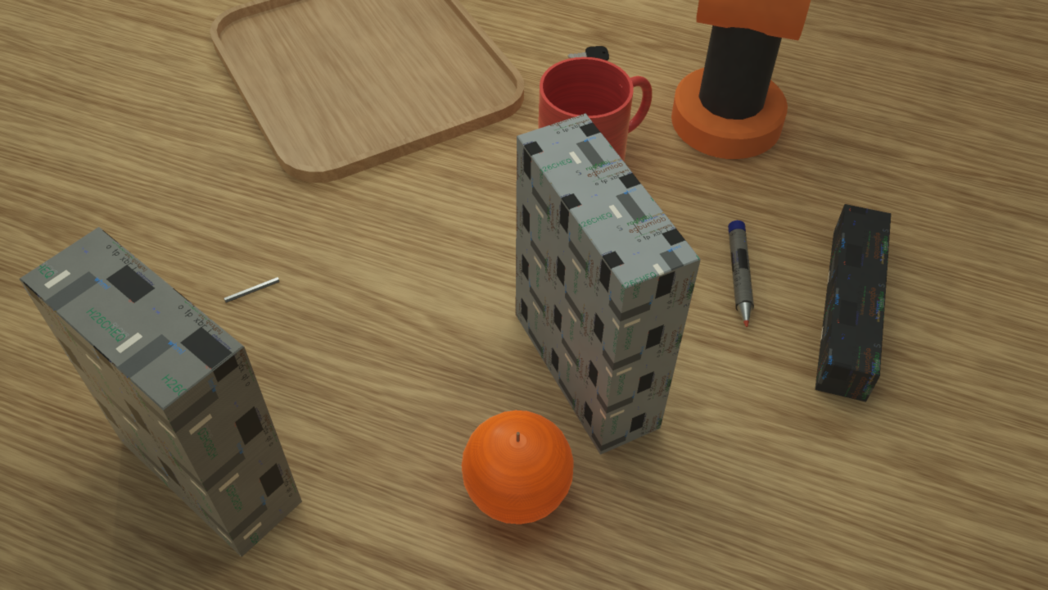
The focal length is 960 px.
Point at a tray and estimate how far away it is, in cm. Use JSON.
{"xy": [363, 79], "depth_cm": 105.4}
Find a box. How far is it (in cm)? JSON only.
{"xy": [855, 304], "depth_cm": 82.0}
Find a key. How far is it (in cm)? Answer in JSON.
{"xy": [593, 52], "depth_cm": 108.7}
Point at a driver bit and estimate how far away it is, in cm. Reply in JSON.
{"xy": [251, 290], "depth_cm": 86.9}
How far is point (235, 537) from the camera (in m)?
0.694
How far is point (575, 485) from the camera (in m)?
0.756
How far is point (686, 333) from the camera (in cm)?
84.9
